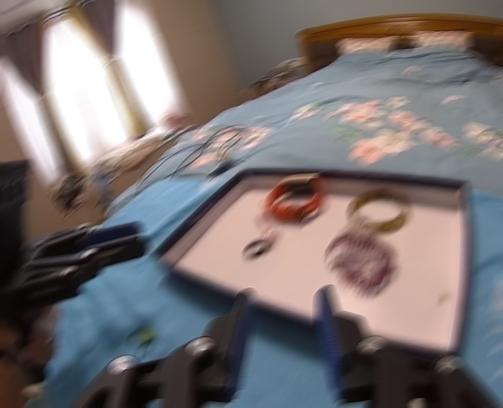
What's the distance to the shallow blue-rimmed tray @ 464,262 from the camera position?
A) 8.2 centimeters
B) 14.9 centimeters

B)

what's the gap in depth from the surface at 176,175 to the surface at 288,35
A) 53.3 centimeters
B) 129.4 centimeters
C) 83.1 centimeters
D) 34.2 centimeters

B)

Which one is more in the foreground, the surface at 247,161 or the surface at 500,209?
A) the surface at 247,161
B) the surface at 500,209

B)

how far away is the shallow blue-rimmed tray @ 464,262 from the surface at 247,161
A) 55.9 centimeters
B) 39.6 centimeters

A)

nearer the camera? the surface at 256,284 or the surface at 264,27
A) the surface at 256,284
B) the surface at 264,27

A)

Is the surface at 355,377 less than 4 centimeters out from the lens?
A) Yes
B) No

B)

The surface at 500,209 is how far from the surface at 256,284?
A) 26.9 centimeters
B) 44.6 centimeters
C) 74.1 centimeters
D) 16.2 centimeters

A)

